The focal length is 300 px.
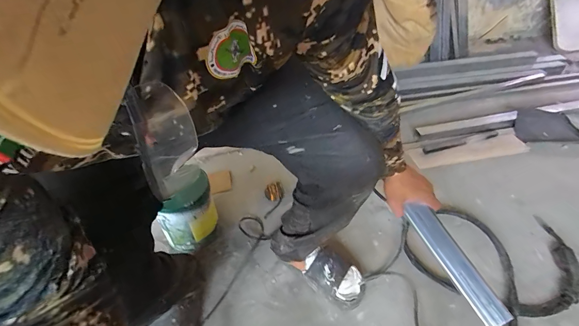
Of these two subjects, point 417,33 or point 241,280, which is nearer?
point 241,280

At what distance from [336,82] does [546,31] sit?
208.2 cm

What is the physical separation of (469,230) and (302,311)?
1.810 ft

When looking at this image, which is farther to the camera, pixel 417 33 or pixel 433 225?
pixel 417 33

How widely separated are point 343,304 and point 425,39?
3.812 ft

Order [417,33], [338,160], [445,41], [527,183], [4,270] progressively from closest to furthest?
[4,270], [338,160], [527,183], [417,33], [445,41]

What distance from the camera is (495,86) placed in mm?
1460

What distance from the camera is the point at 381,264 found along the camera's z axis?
856mm

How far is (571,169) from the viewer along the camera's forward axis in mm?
1078

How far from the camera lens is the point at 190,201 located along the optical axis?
0.80m

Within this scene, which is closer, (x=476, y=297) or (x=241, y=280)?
(x=476, y=297)

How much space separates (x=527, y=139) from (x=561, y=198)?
0.33 m

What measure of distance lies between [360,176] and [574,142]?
1.20m

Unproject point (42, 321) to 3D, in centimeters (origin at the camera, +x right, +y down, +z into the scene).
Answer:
(-22.6, 14.5, 27.7)

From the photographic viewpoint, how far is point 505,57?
1528 millimetres

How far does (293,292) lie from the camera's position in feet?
2.67

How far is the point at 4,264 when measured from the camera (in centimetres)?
24.8

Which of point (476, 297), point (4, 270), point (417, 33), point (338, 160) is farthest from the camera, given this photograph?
point (417, 33)

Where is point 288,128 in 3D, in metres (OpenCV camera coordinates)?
(-0.001, -0.057, 0.495)

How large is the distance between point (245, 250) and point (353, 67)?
693 mm

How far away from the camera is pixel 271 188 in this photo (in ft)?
3.41

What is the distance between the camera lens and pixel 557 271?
800 mm

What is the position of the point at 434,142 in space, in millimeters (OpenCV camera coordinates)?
(572, -82, 1192)
